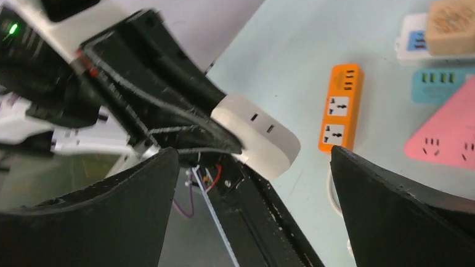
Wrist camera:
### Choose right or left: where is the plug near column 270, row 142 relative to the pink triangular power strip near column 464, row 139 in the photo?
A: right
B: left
B

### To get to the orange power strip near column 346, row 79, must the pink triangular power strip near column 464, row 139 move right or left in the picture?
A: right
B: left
B

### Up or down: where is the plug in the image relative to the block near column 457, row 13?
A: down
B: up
A

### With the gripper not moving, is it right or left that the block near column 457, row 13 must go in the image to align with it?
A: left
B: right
A

